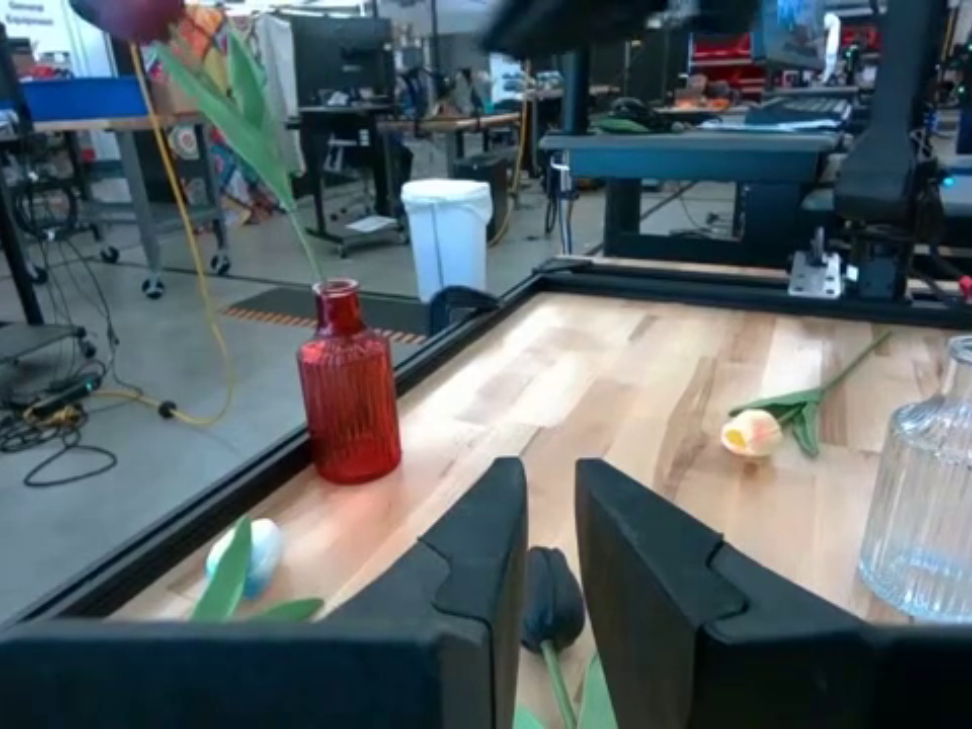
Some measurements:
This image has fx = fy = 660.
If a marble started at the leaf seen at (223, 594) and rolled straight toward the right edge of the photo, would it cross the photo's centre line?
yes
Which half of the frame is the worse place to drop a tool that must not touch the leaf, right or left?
left
